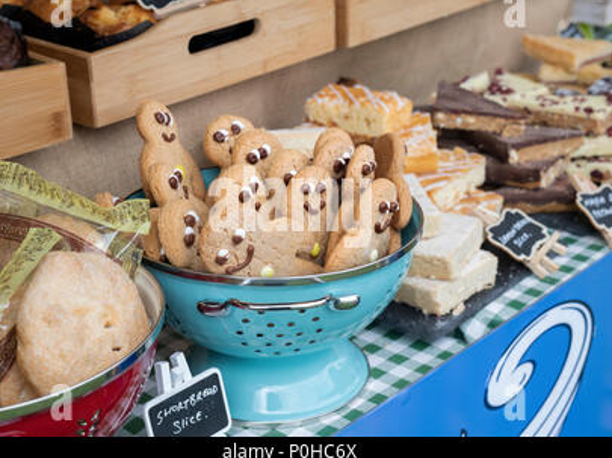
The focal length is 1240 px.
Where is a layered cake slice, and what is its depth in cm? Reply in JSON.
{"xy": [529, 144], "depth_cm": 144.8}
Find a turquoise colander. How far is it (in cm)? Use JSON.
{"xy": [284, 331], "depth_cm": 101.3}
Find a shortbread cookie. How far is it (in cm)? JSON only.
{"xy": [77, 319], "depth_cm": 90.3}
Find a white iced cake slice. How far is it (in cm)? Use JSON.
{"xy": [449, 289], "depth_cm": 121.7}
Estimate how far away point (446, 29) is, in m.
1.674
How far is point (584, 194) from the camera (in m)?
1.405
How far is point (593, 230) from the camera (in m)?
1.413
